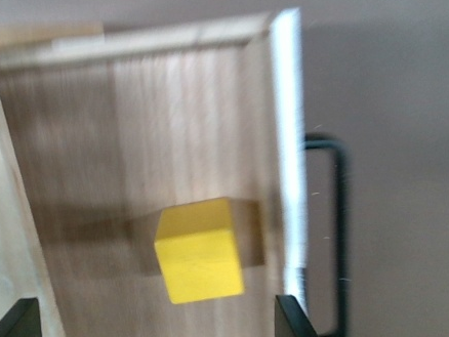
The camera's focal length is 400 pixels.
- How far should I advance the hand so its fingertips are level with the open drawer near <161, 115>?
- 0.112 meters.
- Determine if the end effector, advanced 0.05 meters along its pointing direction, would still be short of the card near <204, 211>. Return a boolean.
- No card in view.
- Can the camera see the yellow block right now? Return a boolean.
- True
